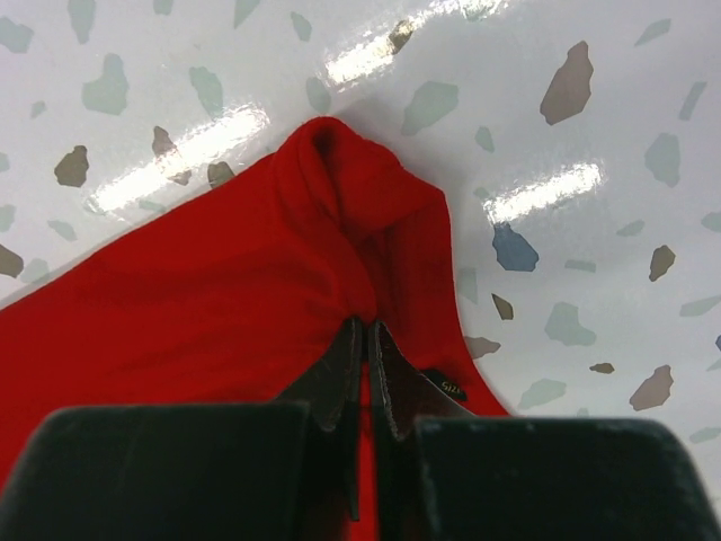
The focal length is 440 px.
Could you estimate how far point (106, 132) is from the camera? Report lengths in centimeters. 15.6 cm
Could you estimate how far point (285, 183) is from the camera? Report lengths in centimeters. 14.5 cm
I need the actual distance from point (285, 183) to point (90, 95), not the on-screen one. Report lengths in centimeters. 7.6 cm
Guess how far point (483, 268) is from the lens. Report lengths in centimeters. 15.9 cm
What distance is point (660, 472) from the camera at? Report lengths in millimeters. 31 mm
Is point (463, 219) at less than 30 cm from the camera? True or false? true
